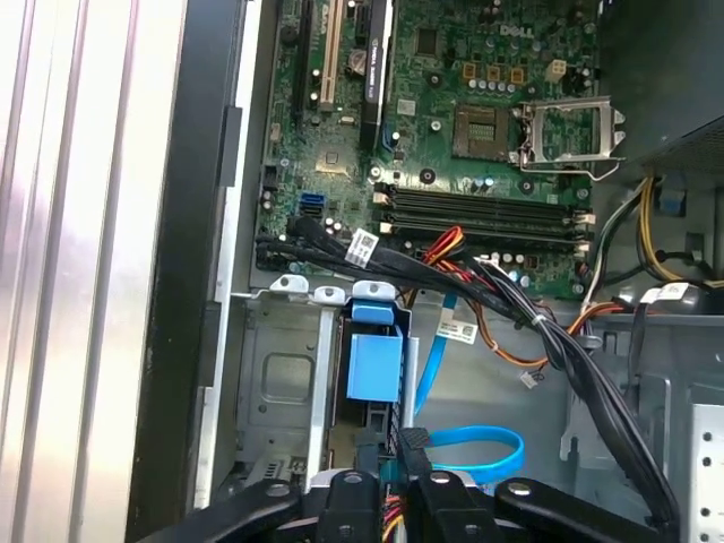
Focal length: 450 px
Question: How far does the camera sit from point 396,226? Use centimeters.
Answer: 30.1 cm

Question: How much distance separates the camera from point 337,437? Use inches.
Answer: 7.2 in

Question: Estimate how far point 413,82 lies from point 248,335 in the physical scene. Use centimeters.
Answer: 22.7 cm

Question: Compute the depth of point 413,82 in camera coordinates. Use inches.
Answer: 13.3 in

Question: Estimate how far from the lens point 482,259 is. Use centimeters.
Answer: 30.4 cm

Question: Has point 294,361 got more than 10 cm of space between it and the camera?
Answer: Yep

